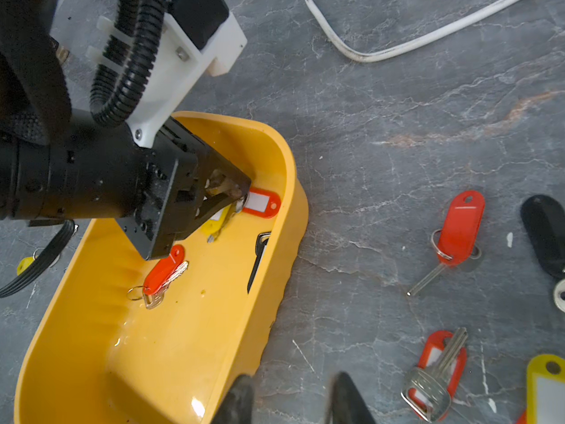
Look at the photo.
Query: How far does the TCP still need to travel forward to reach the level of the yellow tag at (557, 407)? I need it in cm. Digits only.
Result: 3
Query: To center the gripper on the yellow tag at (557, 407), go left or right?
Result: right
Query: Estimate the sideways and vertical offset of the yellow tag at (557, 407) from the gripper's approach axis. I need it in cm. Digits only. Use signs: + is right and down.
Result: (13, 6)
